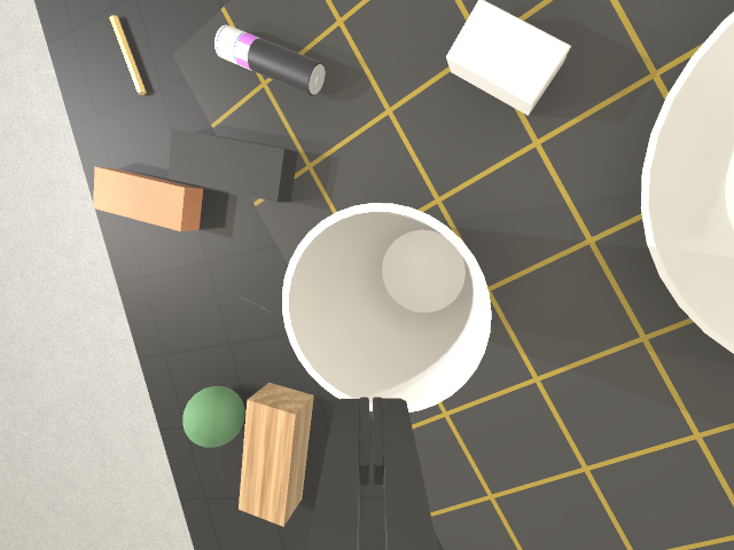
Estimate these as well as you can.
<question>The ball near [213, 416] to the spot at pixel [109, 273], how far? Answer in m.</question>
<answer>1.399 m</answer>
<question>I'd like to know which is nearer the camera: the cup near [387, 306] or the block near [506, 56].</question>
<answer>The block</answer>
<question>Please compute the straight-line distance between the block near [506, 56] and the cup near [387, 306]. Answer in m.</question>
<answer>0.137 m</answer>
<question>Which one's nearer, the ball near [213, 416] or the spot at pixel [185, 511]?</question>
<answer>The ball near [213, 416]</answer>
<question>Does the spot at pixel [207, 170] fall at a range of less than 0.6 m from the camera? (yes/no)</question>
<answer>Yes</answer>
